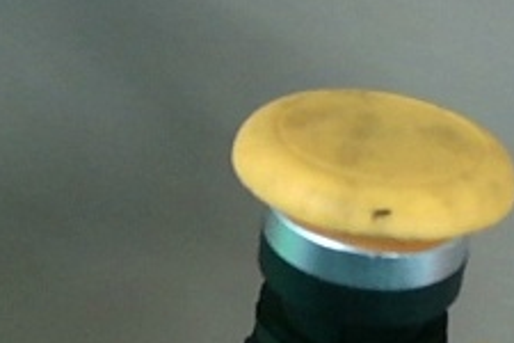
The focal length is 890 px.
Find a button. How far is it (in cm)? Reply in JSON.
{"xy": [373, 181], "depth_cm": 11.8}
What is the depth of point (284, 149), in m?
0.124
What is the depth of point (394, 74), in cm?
25.8
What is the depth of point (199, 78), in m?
0.264
